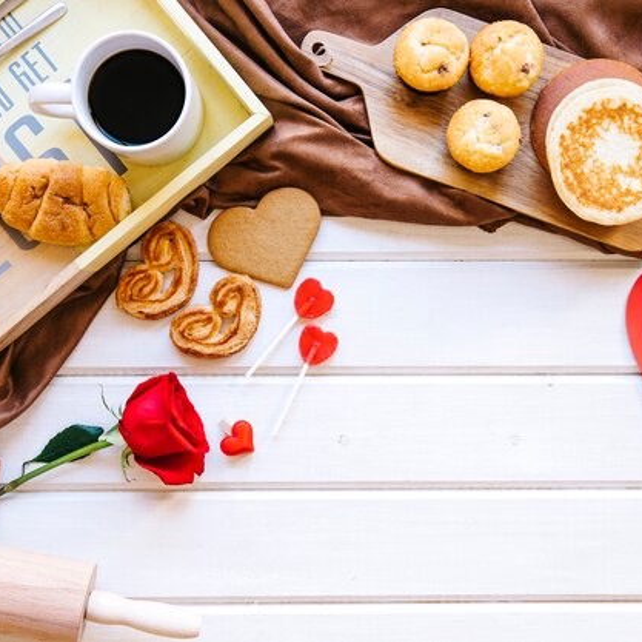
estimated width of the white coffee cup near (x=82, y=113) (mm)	83
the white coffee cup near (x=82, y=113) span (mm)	118
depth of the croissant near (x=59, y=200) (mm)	910
